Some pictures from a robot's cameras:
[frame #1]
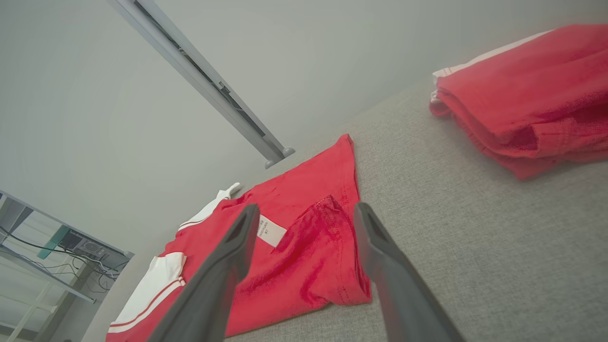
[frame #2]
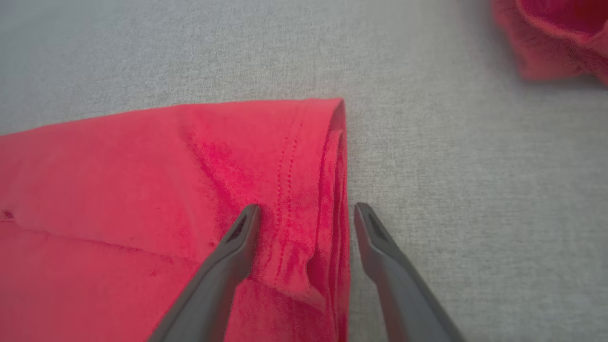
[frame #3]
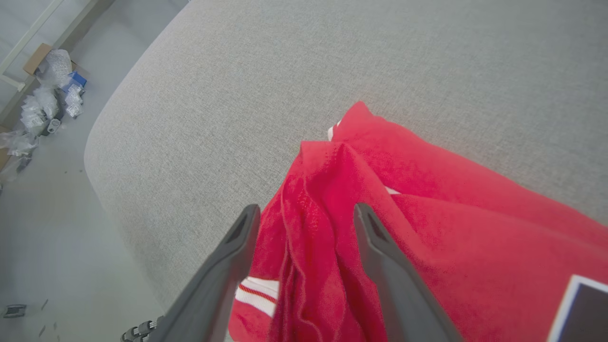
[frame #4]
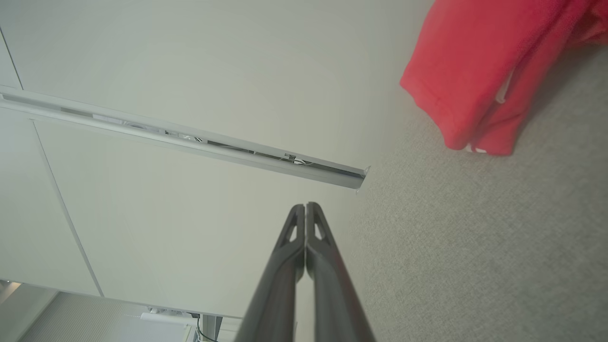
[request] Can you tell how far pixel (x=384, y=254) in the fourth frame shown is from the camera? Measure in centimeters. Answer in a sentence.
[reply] The depth at pixel (x=384, y=254) in the fourth frame shown is 27.6 cm.
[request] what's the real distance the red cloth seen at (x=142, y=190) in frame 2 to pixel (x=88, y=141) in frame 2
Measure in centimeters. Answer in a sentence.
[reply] The distance separating the red cloth seen at (x=142, y=190) in frame 2 and pixel (x=88, y=141) in frame 2 is roughly 5.7 cm.
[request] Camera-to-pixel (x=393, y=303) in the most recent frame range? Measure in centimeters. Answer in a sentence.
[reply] Measured from the camera, pixel (x=393, y=303) in the most recent frame is 24.1 cm away.
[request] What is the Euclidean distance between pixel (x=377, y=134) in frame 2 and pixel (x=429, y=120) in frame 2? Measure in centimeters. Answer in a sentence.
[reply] As the crow flies, pixel (x=377, y=134) in frame 2 to pixel (x=429, y=120) in frame 2 is 2.4 cm.
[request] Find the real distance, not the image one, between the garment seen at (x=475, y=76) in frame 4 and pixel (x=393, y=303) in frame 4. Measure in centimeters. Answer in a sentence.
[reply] The garment seen at (x=475, y=76) in frame 4 and pixel (x=393, y=303) in frame 4 are 22.0 cm apart.
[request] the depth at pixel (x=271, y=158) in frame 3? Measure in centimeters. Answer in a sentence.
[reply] Looking through the camera, pixel (x=271, y=158) in frame 3 is about 19.6 cm away.
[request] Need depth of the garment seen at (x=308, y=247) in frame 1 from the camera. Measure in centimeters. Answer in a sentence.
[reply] Looking through the camera, the garment seen at (x=308, y=247) in frame 1 is about 22.3 cm away.
